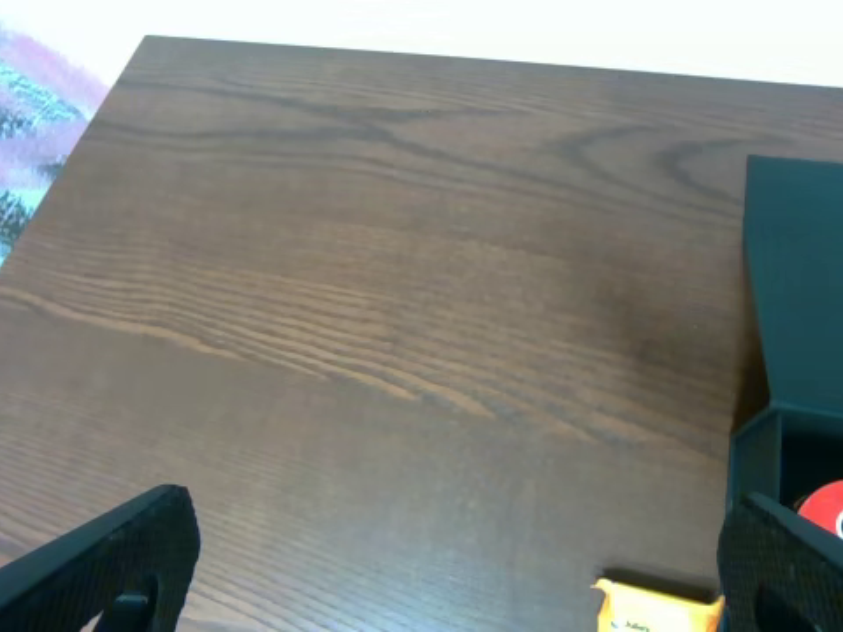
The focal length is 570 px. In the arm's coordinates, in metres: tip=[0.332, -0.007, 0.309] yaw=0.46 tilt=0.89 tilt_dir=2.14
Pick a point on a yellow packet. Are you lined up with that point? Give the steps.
Yellow packet: pixel (638, 608)
Going straight down, the gripper lands at: (513, 562)
Error right in the picture ≈ 0.074 m
Error up in the picture ≈ -0.026 m
Picture right, in the arm's axes = (cos(yaw), sin(yaw)) = (cos(0.46), sin(0.46)) = (0.896, 0.444)
Picture up, in the arm's axes = (-sin(yaw), cos(yaw)) = (-0.444, 0.896)
Move = error right · picture right + error up · picture up = 0.074 · (0.896, 0.444) + (-0.026) · (-0.444, 0.896) = (0.078, 0.010) m
New position = tip + move = (0.332, -0.007) + (0.078, 0.010) = (0.410, 0.003) m
Distance to move = √(0.078² + 0.010²) = 0.079 m
Lined up (within 0.02 m)? 0.079 ≥ 0.02, so no
